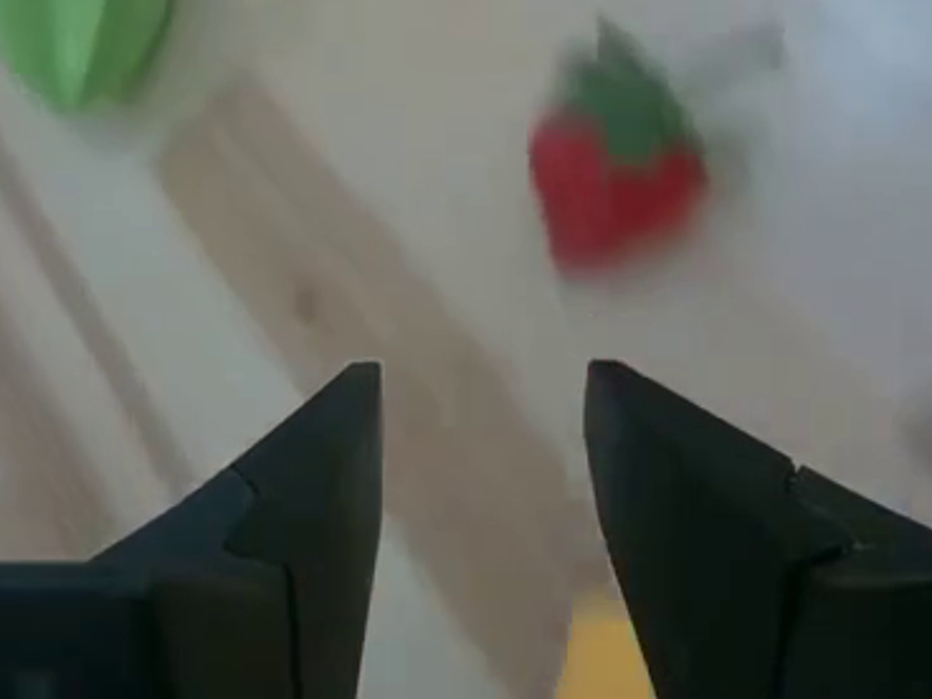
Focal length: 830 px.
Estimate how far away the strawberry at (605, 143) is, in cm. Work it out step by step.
Real size ≈ 2.7 cm
Opposite edges: (531, 163), (688, 123)
Size in pixels = √((688 − 531)² + (163 − 123)²) = 162 px
Distance from the camera = focal length × real size / size in pixels = 830 × 2.7 / 162 = 13.8 cm
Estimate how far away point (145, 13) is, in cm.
20.0
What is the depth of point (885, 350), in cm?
14.5
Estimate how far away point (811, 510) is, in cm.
6.5
